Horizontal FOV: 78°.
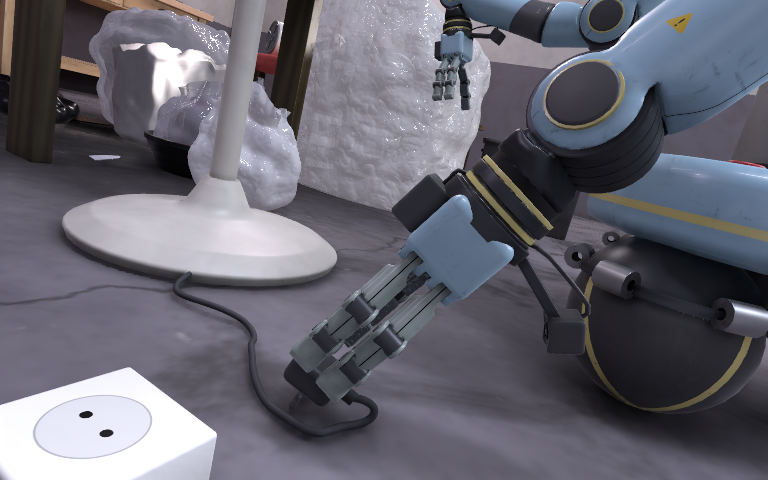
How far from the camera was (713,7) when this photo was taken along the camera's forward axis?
0.769ft

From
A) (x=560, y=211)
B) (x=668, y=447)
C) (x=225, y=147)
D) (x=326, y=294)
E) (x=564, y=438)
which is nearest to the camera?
(x=560, y=211)

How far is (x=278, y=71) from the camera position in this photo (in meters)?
1.54

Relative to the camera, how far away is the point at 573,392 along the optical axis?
495 millimetres

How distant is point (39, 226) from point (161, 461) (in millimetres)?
524

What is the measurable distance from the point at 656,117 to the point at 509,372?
0.33 m

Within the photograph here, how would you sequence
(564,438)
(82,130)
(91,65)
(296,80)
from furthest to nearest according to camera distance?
(91,65) > (82,130) > (296,80) > (564,438)

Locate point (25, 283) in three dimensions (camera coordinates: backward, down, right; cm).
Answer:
(-44.6, 4.1, -34.0)

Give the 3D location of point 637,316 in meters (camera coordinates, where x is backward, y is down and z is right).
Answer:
(-0.427, 0.069, 0.230)

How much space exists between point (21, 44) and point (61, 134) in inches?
21.09

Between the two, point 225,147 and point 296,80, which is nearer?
point 225,147

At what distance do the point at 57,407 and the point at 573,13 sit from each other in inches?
37.40

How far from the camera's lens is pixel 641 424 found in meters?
0.46

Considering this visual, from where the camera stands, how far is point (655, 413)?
49.2cm

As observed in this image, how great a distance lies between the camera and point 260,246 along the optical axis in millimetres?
612

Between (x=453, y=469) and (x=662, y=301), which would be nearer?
(x=453, y=469)

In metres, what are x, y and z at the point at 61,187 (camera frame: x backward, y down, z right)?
(-0.817, -0.091, -0.559)

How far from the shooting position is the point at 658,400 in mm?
439

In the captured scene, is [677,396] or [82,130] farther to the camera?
[82,130]

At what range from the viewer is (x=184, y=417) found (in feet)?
0.84

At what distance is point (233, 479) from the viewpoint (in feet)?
0.90

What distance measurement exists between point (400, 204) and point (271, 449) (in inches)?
7.05

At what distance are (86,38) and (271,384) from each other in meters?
4.58
